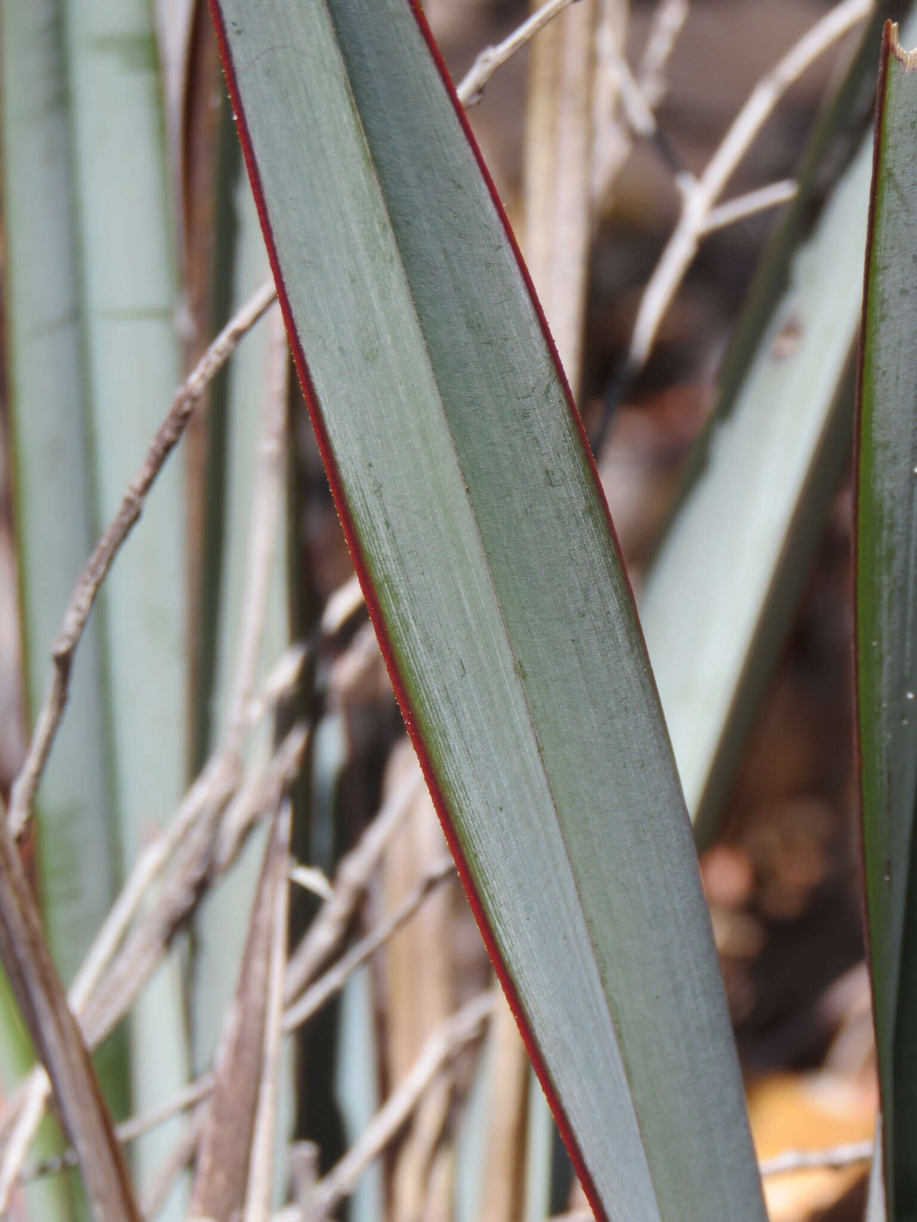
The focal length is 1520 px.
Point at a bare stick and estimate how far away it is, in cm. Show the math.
Position in the image: (113, 548)
Opposite edges: (10, 821), (269, 284)
Size in the image = sqrt((269 - 10)^2 + (821 - 284)^2) = 596 px
Actual size: about 8.5 cm
Distance = focal length * actual size / size in the image = 1520 * 8.5 / 596 = 21.7 cm
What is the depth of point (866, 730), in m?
0.186
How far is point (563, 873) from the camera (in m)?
0.182
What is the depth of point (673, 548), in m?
0.272
